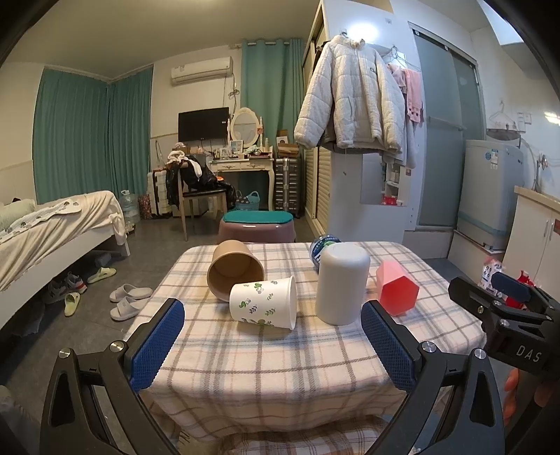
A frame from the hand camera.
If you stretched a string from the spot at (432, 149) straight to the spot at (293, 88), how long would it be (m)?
1.941 m or so.
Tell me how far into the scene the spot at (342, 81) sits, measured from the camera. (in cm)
Roughly 88.1 cm.
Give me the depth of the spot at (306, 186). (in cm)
The spot at (306, 186) sits about 249.8 cm away.
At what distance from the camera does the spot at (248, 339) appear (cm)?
Roughly 26.0 cm from the viewpoint.
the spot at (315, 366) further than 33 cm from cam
no
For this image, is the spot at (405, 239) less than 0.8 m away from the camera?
no
